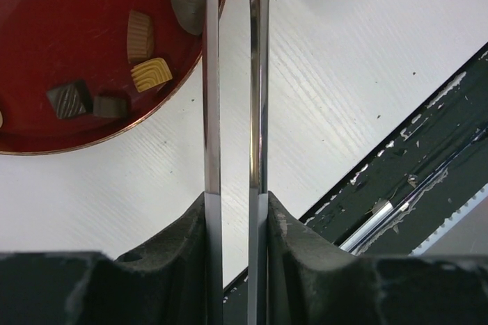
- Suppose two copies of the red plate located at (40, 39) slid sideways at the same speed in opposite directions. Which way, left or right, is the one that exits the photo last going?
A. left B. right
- B.
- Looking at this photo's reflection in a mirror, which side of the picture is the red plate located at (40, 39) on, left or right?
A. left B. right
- B.
